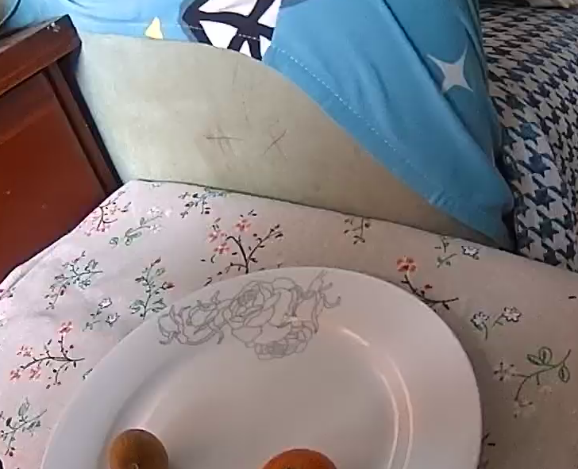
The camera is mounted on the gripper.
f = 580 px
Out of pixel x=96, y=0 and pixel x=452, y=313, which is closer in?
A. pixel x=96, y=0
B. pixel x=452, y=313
B. pixel x=452, y=313
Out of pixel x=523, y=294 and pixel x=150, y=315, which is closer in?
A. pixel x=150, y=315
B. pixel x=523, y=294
B. pixel x=523, y=294
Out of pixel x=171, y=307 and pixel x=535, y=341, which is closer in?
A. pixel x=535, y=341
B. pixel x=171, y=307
A. pixel x=535, y=341
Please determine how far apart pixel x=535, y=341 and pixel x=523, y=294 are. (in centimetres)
3 cm
